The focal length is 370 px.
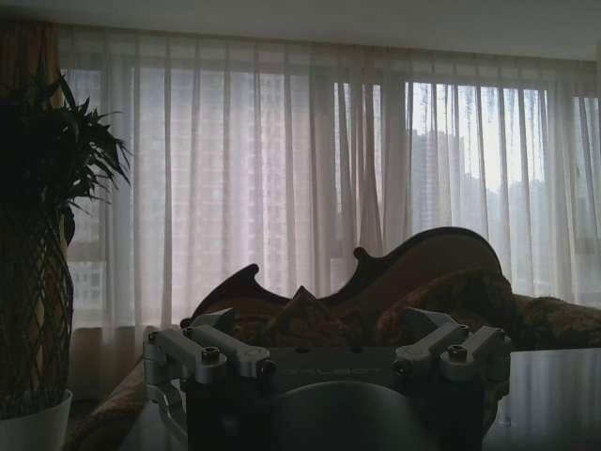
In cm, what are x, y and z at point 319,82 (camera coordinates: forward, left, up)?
(249.9, -12.8, 99.5)

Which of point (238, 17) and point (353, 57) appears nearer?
point (238, 17)

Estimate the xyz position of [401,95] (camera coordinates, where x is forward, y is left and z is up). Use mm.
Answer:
(2607, -713, 947)

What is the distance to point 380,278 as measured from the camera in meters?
1.887

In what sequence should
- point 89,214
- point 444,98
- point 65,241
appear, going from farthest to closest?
1. point 444,98
2. point 89,214
3. point 65,241

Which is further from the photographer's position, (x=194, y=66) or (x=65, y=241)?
(x=194, y=66)

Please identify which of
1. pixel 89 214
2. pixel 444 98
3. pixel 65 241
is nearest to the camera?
pixel 65 241

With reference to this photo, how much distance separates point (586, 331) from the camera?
1.325 m

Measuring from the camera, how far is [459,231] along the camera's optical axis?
1.950 meters

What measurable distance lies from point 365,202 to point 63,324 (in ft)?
6.078

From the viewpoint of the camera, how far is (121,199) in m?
2.287

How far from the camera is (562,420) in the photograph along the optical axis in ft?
1.336

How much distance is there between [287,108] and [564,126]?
210.7 centimetres

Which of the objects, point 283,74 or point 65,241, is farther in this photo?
point 283,74

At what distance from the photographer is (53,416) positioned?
1.488 metres

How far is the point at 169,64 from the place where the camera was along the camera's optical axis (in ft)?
7.737

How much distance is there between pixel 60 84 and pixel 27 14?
0.891 metres

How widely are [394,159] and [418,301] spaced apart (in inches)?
48.36

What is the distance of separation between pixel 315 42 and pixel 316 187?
0.965 m

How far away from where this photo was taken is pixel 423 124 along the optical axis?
2623mm

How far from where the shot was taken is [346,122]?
2.517 m

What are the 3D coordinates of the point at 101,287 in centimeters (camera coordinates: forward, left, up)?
(227.4, 123.4, -36.1)

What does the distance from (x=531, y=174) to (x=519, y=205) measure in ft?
0.844
